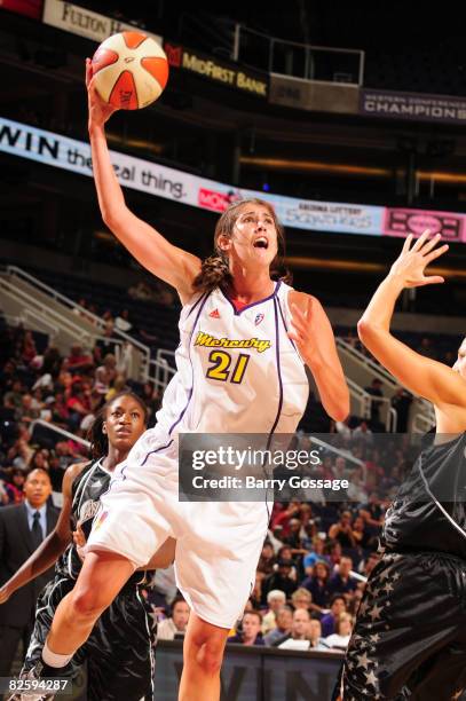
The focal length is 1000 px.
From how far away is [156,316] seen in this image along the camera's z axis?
20.9 m

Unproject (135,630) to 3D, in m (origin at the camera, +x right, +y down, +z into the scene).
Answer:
(-0.51, 1.45, 5.19)

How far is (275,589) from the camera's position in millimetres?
10531

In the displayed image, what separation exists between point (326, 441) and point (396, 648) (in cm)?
1028

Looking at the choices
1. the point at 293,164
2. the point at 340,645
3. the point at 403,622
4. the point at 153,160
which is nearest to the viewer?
the point at 403,622

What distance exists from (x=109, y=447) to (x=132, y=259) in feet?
58.4

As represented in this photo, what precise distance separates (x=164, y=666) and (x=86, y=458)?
6.87 meters

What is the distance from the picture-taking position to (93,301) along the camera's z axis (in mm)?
20500

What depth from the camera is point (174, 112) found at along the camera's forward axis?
2400 centimetres

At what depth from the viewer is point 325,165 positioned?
26.9 meters

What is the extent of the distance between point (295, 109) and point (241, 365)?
66.5 feet

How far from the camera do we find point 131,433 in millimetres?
5336

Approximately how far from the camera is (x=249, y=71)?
22.7 meters

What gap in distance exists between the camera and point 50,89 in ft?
73.7

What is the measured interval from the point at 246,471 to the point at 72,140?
16.6 m

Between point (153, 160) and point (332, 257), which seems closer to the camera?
point (153, 160)

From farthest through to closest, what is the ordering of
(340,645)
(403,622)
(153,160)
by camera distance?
(153,160) → (340,645) → (403,622)

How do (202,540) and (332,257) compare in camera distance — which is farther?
(332,257)

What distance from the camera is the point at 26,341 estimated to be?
619 inches

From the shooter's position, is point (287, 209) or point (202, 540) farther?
point (287, 209)

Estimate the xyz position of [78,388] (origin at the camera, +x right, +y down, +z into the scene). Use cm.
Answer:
(-229, 57, 1480)

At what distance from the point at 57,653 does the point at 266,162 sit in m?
23.3

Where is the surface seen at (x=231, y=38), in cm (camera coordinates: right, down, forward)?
(-3, -744, 2381)
